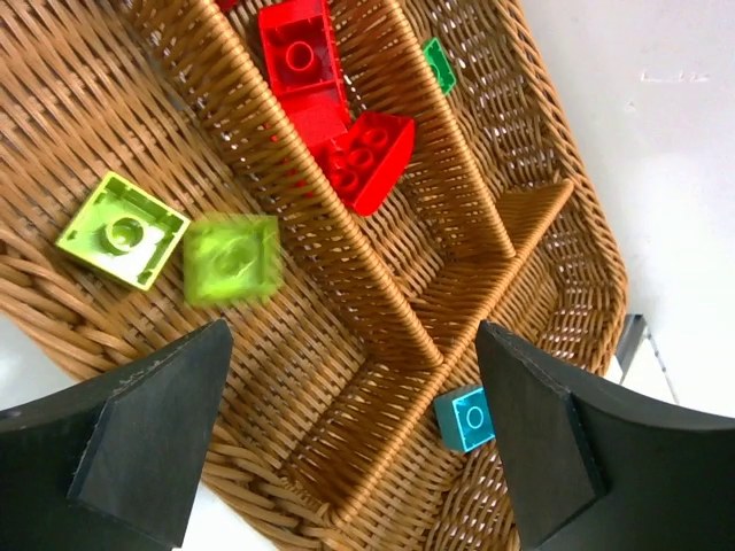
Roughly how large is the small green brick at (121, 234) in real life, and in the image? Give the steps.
True span ≈ 3.1 cm
Edge pixels: (100, 268), (148, 194)
Span in pixels = sqrt((148 - 100)^2 + (268 - 194)^2) = 88 px
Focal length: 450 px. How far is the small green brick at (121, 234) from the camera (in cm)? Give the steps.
Depth = focal length * true span / span in pixels = 450 * 3.1 / 88 = 15.9 cm
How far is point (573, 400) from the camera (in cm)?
8.2
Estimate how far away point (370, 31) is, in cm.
21.8
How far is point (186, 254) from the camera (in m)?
0.184
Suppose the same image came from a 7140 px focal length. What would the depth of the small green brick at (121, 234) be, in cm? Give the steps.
Depth = focal length * true span / span in pixels = 7140 * 3.1 / 88 = 251.5 cm
